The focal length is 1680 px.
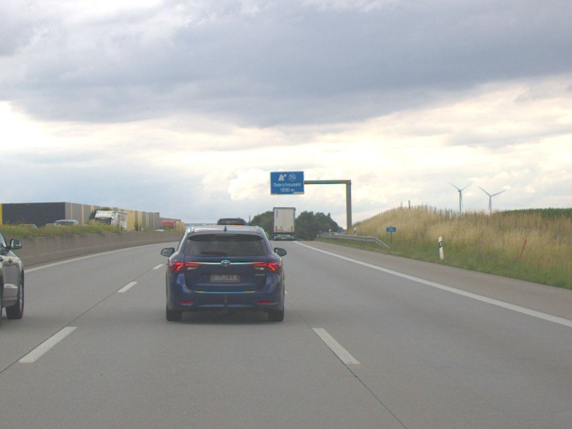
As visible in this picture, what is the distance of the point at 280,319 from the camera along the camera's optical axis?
25350mm

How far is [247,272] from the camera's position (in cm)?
2280

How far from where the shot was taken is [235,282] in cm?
2293

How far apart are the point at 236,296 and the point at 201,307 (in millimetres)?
499

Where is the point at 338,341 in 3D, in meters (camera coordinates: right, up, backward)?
(0.66, -1.58, -21.05)

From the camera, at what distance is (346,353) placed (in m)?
19.2

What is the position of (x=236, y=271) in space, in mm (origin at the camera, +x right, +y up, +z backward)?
(-669, -759, -22793)

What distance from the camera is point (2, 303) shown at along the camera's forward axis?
21.9 m

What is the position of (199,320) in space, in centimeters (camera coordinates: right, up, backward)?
(-130, -157, -2527)

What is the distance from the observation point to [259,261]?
22866mm

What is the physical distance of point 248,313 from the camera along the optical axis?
2283 centimetres

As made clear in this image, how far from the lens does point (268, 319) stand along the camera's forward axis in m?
25.4

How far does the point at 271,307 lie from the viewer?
22.8m
